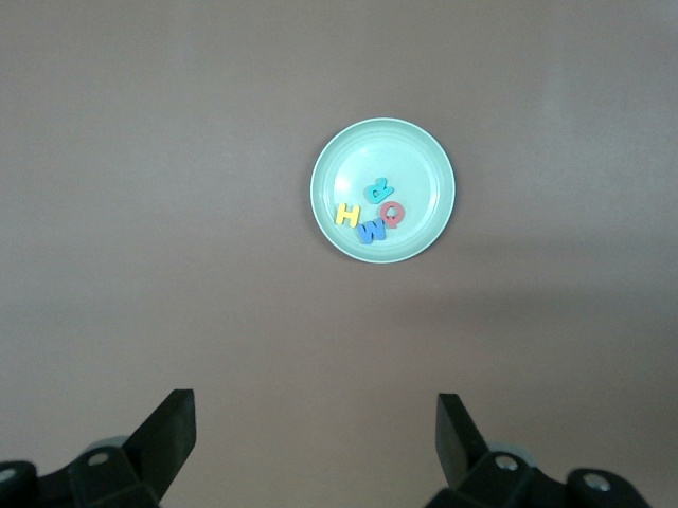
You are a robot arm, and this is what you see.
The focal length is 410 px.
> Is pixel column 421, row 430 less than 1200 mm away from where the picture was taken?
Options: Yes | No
Yes
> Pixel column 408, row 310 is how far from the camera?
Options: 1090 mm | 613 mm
613 mm
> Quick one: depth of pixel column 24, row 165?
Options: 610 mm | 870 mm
610 mm
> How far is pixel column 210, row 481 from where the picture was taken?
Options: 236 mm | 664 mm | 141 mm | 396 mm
664 mm
